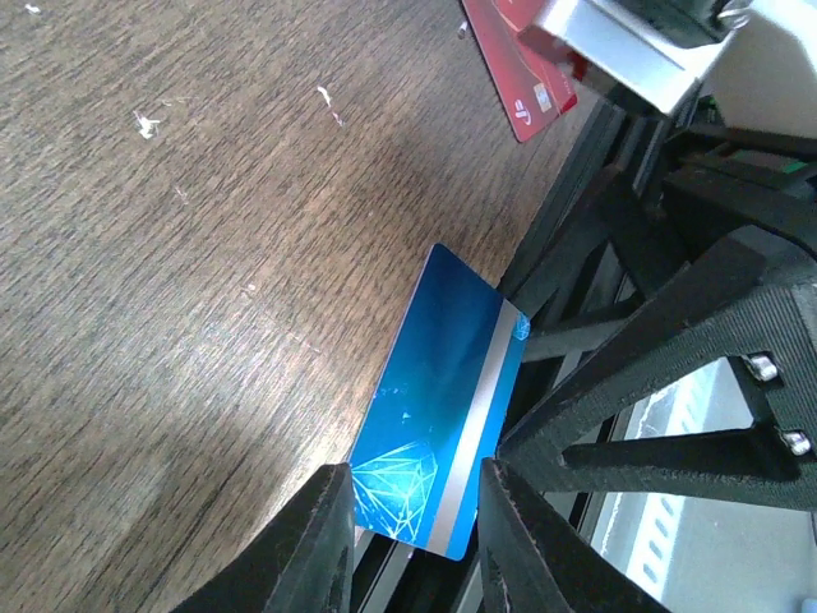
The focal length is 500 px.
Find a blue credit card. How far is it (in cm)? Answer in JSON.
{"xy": [438, 408], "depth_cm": 15.4}
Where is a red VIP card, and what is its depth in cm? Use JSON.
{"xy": [534, 90], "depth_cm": 20.0}
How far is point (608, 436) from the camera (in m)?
0.215
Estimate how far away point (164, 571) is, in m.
0.101
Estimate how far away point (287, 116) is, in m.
0.127
